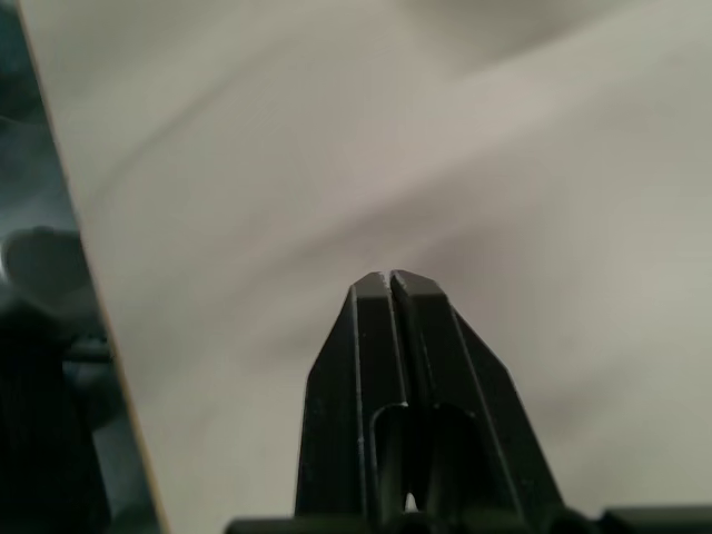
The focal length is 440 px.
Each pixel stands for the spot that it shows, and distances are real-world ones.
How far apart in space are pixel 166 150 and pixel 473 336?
0.606 feet

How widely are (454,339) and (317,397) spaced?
2.4 centimetres

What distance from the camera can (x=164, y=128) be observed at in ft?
0.69

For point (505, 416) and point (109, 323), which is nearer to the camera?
point (505, 416)

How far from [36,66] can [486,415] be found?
0.28 metres

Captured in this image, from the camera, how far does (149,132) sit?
21.0 cm

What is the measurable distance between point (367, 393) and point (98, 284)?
0.531 ft

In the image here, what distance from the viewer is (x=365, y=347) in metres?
0.07

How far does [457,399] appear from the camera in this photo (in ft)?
0.20

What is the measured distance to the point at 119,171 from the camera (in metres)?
0.20

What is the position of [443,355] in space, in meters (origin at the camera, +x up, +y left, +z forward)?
(-0.014, -0.014, 0.068)

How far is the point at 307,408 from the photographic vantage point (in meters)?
0.06

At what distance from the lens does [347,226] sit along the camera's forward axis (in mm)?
177

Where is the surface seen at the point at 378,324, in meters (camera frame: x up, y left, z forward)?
(-0.010, -0.004, 0.073)

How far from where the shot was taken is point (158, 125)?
21.1 cm

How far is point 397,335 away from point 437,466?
2.1 centimetres

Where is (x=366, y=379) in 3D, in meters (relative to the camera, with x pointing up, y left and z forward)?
(-0.017, -0.002, 0.064)

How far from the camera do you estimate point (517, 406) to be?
0.207 ft
